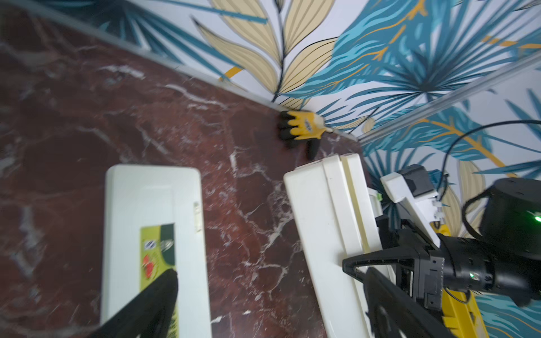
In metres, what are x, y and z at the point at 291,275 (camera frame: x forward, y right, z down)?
(0.388, 0.045, 0.205)

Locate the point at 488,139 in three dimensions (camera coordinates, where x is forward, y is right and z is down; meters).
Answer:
(0.593, 0.686, -0.084)

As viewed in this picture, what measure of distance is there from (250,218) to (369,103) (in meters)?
0.557

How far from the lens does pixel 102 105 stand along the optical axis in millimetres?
266

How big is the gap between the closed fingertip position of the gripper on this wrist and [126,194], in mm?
163

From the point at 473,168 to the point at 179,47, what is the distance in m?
0.895

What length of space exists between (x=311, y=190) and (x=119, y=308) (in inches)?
8.60

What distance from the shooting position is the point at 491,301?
0.568 metres

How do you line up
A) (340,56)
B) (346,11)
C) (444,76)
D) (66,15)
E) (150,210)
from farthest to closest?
(444,76) → (340,56) → (346,11) → (66,15) → (150,210)

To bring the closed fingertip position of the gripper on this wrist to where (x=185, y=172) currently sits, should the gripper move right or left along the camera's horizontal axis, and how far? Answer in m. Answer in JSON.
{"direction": "left", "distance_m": 0.098}

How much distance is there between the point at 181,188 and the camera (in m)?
0.213

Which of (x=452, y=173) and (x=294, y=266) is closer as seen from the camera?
(x=294, y=266)

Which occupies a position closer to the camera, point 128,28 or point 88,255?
point 88,255

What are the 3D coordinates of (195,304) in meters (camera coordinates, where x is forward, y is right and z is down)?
(0.190, -0.075, 0.128)

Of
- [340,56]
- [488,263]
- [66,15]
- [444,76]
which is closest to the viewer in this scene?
[488,263]

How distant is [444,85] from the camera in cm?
61.7

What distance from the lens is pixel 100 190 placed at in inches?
9.39

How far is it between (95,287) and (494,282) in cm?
44.4

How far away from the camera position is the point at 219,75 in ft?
1.426

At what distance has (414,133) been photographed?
742mm

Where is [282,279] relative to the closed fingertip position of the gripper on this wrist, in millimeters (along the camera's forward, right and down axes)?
(276, 25, 154)

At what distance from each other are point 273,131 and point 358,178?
290mm

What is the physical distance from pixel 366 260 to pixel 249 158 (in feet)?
0.891

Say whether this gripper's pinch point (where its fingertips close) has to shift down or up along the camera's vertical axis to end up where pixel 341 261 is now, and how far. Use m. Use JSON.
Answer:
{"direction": "down", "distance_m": 0.063}

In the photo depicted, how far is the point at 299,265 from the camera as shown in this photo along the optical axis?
1.346 feet

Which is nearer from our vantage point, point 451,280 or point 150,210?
point 150,210

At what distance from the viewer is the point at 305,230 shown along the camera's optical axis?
10.18 inches
